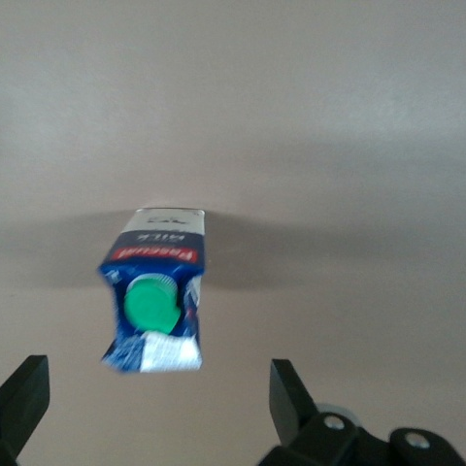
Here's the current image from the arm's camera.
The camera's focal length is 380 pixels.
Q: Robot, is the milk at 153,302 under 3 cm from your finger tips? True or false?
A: false
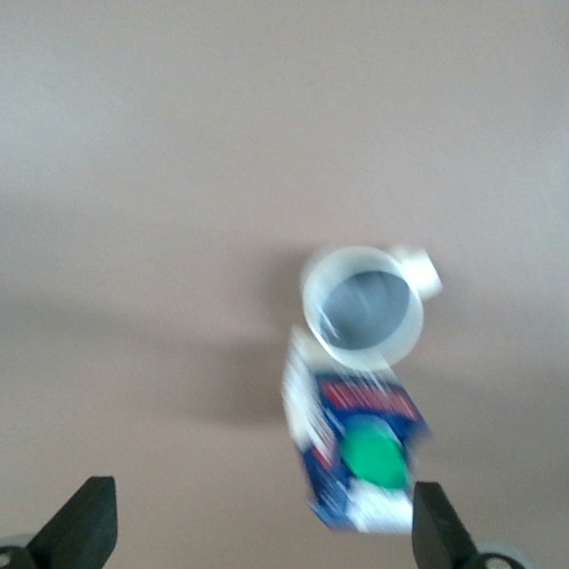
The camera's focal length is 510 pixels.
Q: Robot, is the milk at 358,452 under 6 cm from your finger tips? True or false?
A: false
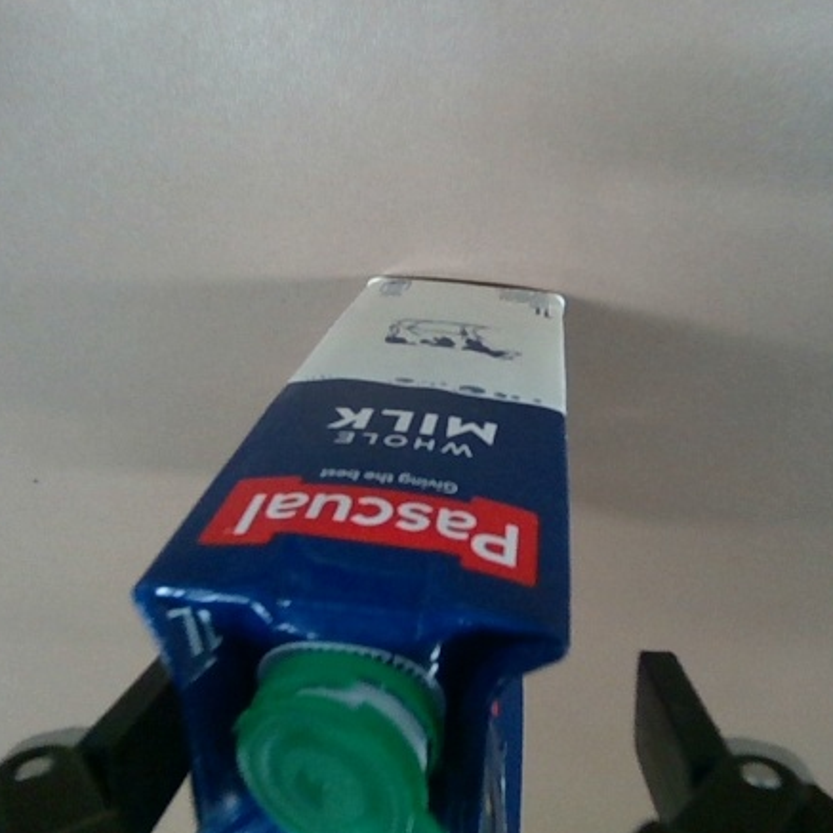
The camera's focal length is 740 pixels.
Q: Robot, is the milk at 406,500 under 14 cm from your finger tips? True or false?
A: true
